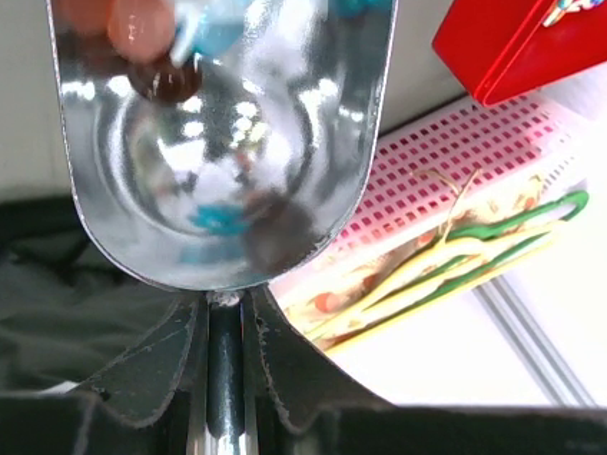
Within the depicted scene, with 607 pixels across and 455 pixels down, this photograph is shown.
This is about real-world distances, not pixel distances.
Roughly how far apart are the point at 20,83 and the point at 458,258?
0.43 metres

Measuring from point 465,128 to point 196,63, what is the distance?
0.42m

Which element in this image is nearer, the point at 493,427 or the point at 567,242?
the point at 493,427

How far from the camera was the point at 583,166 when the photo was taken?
21.70 inches

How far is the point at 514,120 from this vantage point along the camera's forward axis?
496 mm

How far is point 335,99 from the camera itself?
12.0cm

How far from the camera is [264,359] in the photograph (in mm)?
90

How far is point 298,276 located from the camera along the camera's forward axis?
0.42m

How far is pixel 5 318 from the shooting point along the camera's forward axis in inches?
13.50

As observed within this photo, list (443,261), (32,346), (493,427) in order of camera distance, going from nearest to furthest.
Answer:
1. (493,427)
2. (32,346)
3. (443,261)

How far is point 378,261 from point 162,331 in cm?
41.4

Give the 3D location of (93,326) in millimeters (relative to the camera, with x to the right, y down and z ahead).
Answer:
(-168, 80, 437)

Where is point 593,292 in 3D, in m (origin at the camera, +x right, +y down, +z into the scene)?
(0.321, 0.072, 0.660)

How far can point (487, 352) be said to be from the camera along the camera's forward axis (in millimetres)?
722

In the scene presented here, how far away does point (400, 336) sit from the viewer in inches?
27.47

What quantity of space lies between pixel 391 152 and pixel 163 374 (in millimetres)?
430

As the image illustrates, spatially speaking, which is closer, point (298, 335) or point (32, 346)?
point (298, 335)

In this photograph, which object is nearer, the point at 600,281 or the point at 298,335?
the point at 298,335

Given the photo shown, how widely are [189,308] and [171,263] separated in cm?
1.1

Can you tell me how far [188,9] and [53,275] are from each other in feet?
0.85

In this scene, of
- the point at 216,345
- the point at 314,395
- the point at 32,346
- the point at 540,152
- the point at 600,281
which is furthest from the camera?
the point at 600,281

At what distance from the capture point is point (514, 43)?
0.36 m

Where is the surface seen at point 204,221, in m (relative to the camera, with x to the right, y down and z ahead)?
(-0.021, -0.001, 0.119)
